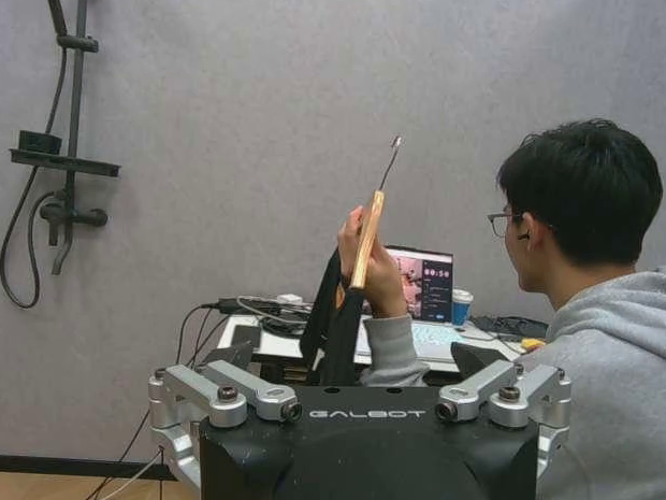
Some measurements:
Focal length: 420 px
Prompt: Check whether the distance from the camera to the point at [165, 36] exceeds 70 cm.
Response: yes

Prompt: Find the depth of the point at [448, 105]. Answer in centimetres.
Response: 150.1 cm

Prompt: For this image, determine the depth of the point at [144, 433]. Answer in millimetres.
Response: 1497 mm

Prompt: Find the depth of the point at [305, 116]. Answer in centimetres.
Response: 145.1 cm

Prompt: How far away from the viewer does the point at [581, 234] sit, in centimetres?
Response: 58.0 cm

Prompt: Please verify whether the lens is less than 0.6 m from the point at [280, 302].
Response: no

